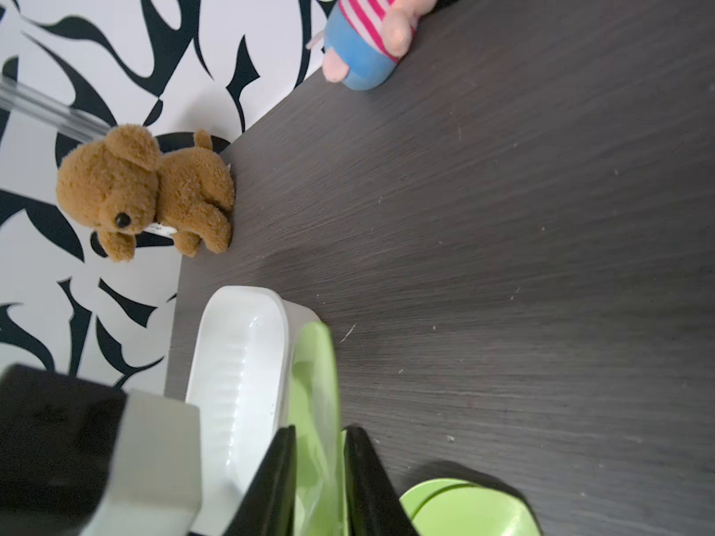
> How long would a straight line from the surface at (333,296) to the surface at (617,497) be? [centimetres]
approximately 22.4 centimetres
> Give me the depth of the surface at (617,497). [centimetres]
approximately 16.3 centimetres
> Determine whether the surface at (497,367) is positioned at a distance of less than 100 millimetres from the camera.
no
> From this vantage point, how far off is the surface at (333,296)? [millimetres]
approximately 305 millimetres
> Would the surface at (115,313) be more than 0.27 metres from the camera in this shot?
yes
